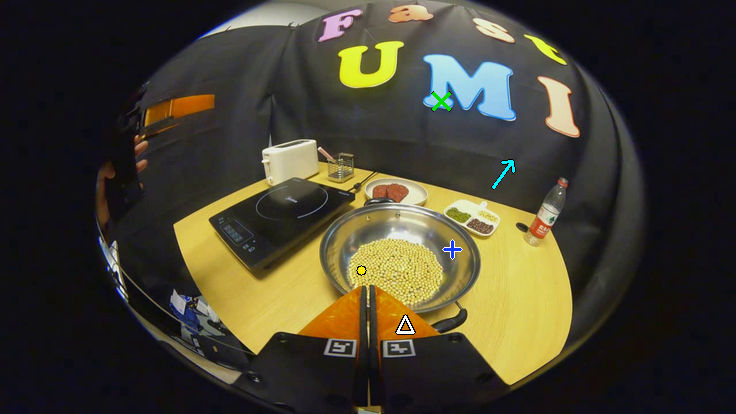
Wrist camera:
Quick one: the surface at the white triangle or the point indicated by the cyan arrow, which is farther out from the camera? point indicated by the cyan arrow
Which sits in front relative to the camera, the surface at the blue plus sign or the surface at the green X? surface at the blue plus sign
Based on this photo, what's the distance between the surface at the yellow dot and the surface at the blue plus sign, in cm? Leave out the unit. 18.0
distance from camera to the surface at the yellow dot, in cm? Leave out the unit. 31.1
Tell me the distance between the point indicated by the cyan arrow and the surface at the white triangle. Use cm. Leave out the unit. 72.1
